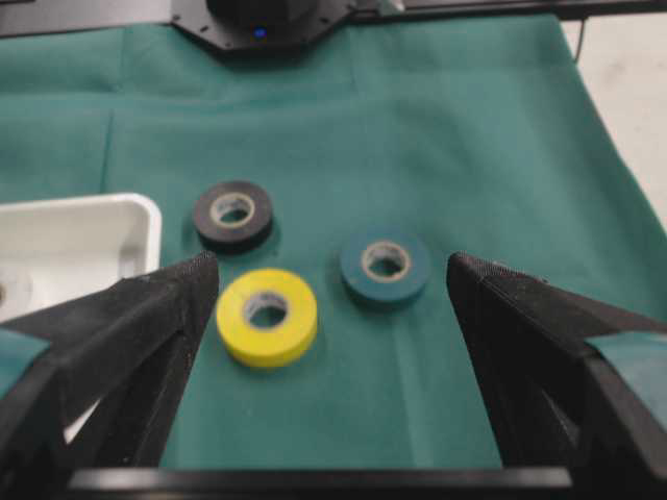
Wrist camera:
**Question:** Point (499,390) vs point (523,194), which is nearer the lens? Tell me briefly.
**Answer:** Point (499,390), it seems.

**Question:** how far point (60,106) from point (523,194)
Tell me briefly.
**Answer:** Around 18.1 inches.

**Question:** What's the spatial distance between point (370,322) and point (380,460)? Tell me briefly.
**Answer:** roughly 4.2 inches

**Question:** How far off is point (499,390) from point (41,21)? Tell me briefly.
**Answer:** Around 30.8 inches.

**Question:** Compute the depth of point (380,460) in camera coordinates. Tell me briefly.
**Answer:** Estimated at 17.6 inches.

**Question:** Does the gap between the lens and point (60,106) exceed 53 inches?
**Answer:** Nope.

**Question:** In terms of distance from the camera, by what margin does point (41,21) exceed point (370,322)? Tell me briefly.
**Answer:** Something like 9.9 inches.

